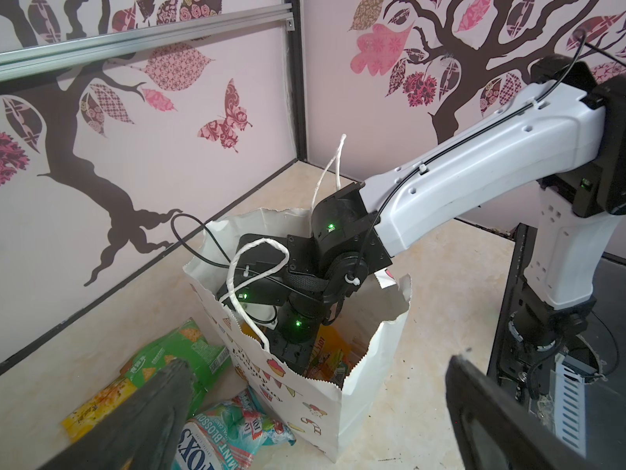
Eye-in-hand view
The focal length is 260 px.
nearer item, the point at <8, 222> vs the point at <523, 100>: The point at <523, 100>
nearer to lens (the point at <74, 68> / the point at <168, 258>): The point at <74, 68>
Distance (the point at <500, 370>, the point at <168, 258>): 0.732m
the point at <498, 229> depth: 0.736m
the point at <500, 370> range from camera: 0.452m
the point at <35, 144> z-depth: 0.447m
